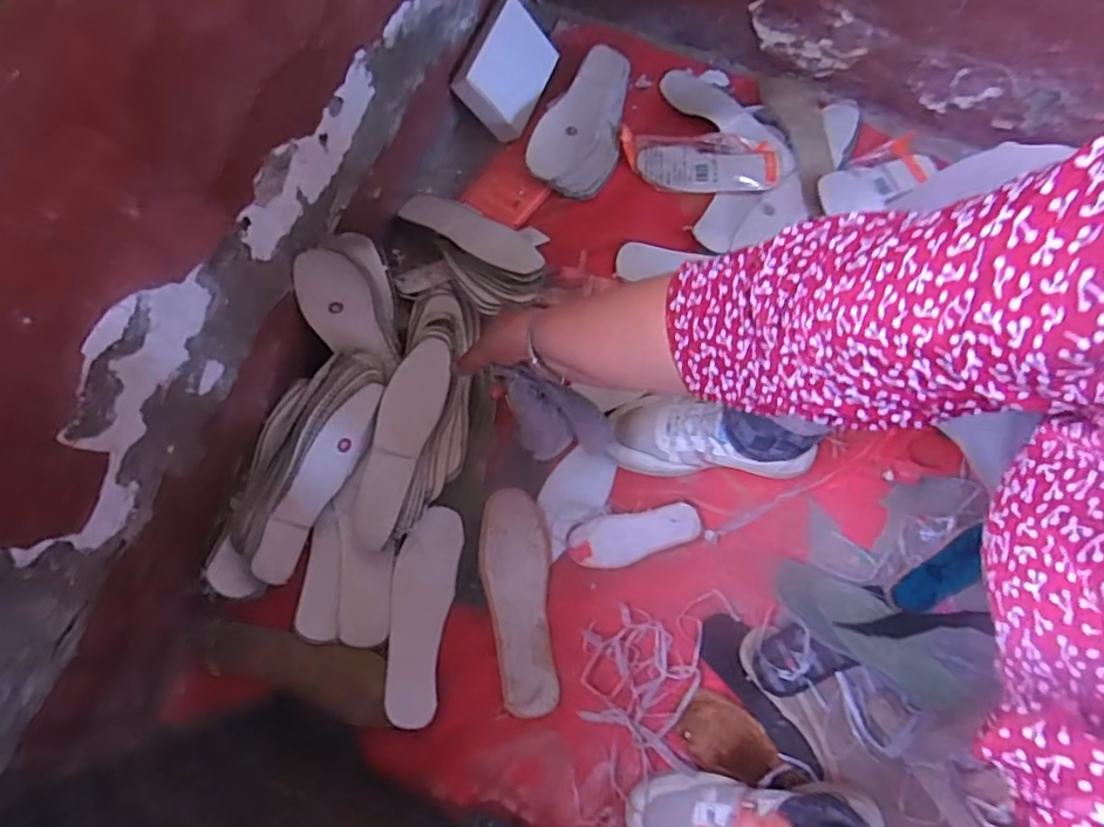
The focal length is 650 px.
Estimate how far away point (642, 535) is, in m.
0.72
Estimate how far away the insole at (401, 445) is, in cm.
68.5
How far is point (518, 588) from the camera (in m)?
0.68
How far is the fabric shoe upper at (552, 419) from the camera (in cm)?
62.1
